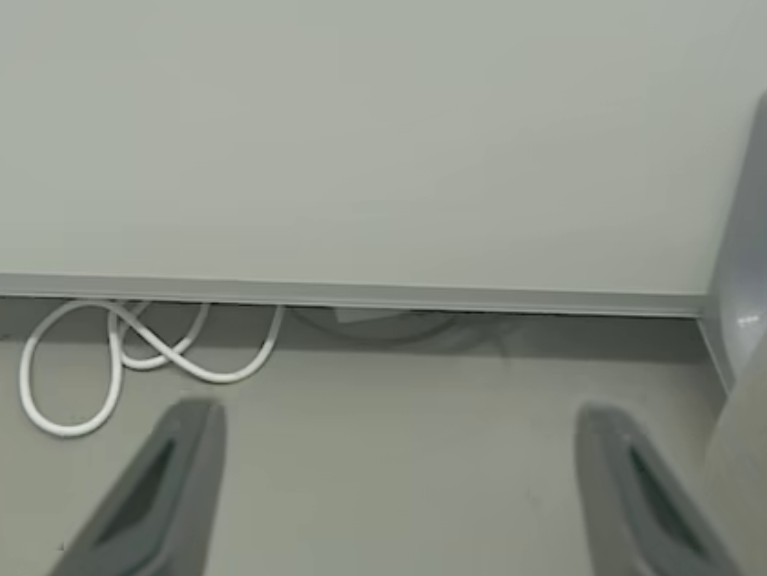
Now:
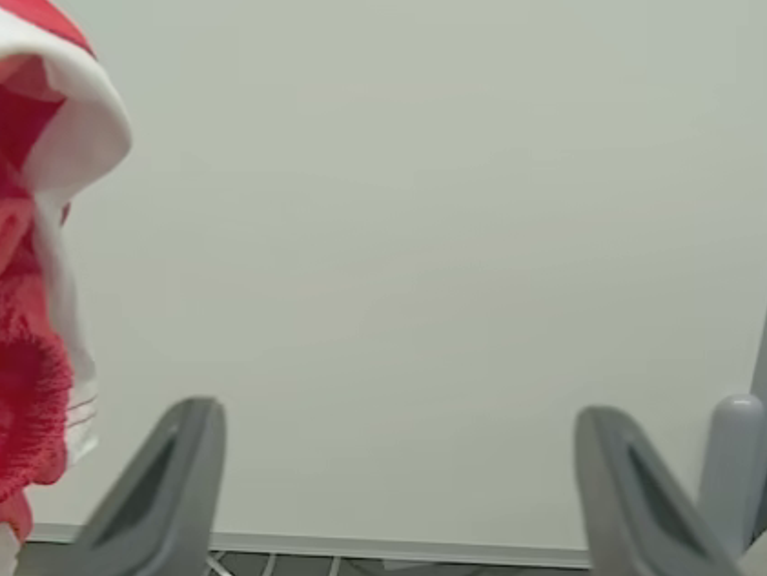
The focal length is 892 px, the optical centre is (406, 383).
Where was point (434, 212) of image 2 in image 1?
out of view
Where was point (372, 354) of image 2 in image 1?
[301, 23]
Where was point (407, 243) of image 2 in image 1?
out of view
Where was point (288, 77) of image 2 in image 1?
out of view
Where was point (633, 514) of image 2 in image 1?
on the gripper
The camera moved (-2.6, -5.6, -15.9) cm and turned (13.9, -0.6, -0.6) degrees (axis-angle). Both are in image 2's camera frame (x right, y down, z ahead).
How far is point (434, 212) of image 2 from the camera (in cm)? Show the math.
In image 1: out of view, so can't triangulate
Depth: about 65.6 cm
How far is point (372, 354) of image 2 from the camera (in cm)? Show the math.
In image 1: (301, 23)
Lens distortion: small
Without the rotation = (301, 23) rotated by (-13.9, 0.6, 0.6) degrees = (319, 256)
Shift in y = 256 - 354 = -98 px
Pixels from centre = 256 - 383 = -127 px
Depth = (focal length * move down - pixels from centre * move ahead) / shift = (892 * (-5.6) - (-127) * (-15.9)) / (-98) = (-4995.2 - 2019.3) / (-98) = -7014.5 / (-98) = 71.6 cm
